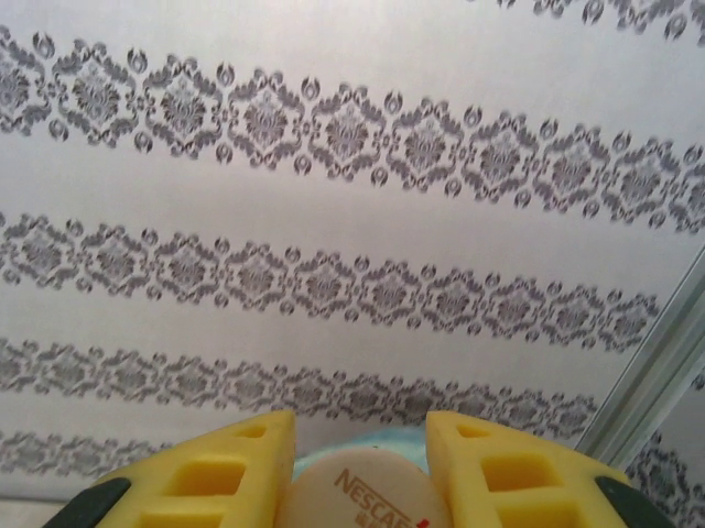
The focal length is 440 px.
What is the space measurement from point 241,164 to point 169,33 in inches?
3.80

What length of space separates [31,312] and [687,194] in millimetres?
577

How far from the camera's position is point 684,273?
15.39 inches

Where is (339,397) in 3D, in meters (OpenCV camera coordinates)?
(-0.014, 0.136, 0.458)

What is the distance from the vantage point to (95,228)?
0.351 m

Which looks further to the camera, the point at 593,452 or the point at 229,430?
the point at 593,452

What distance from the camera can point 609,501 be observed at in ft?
0.190

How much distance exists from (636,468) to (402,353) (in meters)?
0.284

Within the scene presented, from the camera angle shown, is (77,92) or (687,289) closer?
(77,92)

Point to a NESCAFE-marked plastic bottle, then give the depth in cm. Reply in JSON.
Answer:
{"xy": [364, 495], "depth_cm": 8.2}

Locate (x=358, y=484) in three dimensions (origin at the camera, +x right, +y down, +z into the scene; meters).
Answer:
(0.001, 0.042, 0.084)

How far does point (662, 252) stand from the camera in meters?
0.379

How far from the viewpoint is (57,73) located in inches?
11.55

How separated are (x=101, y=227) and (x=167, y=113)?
11.4 cm

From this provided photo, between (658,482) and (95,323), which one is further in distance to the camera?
(658,482)

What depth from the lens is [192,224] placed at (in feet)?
1.160

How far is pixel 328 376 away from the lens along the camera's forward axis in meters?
0.443

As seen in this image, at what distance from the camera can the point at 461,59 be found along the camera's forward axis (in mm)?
298
